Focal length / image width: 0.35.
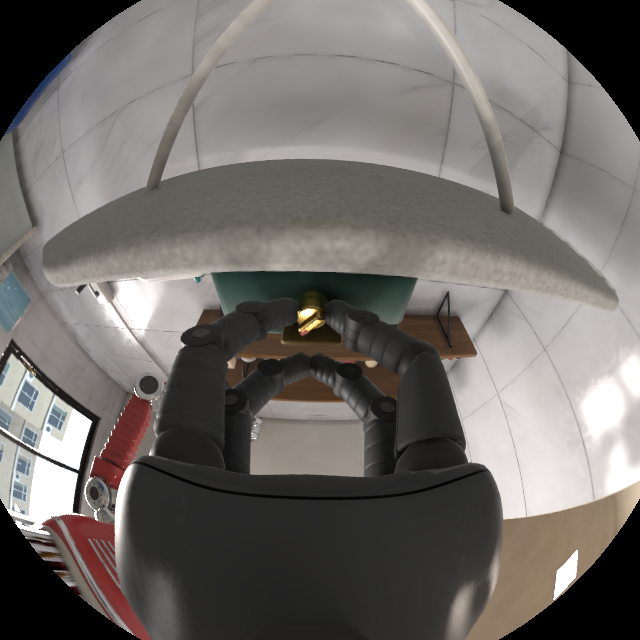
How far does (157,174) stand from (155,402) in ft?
1.842

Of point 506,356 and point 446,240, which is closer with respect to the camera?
point 446,240

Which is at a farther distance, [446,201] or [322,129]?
[322,129]

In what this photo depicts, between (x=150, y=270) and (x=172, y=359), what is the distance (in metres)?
1.193

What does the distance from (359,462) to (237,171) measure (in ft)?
5.625

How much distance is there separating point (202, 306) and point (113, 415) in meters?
1.875

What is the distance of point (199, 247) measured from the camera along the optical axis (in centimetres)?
9.3

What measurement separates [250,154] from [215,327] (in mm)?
511

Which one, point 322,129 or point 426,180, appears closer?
point 426,180

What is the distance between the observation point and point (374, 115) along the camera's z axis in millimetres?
327

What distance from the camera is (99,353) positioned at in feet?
3.482

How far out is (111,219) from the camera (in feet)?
0.451

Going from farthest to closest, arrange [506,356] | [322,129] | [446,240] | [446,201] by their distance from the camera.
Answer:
[506,356] > [322,129] > [446,201] > [446,240]

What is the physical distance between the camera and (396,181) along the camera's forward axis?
19.4cm

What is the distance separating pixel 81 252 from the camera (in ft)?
0.292

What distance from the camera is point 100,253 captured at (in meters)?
0.088

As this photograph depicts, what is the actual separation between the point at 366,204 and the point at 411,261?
43 millimetres

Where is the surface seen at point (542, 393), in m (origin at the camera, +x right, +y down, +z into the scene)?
(0.744, 0.246, 0.438)

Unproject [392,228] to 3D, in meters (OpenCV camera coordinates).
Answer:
(0.034, -0.042, 0.093)

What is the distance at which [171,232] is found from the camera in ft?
0.297

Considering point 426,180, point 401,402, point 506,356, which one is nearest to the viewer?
point 401,402

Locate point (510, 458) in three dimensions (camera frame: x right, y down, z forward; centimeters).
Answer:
(73.5, 53.4, 50.2)

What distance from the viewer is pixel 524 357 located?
55.1 cm
